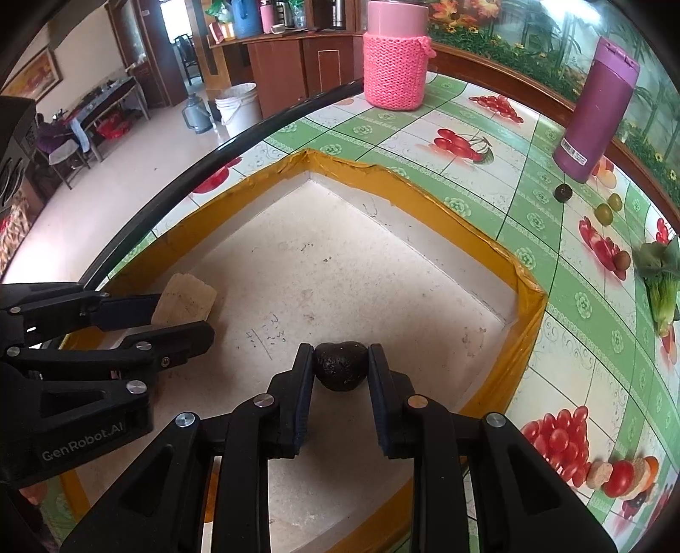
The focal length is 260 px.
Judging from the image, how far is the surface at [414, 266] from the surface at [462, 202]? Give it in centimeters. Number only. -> 8.1
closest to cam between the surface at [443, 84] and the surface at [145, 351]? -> surface at [145, 351]
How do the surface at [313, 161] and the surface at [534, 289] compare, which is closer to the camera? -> surface at [534, 289]
